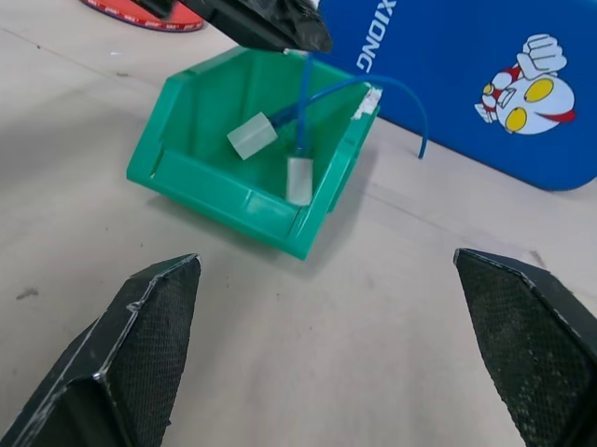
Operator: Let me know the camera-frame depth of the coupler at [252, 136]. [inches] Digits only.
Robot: 10.2
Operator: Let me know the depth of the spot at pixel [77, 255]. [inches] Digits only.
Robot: 7.4
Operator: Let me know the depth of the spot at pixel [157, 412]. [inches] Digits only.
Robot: 2.8
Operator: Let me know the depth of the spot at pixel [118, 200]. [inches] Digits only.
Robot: 8.7
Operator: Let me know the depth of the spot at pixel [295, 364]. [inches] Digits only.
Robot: 6.8
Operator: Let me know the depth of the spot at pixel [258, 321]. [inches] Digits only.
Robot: 7.3
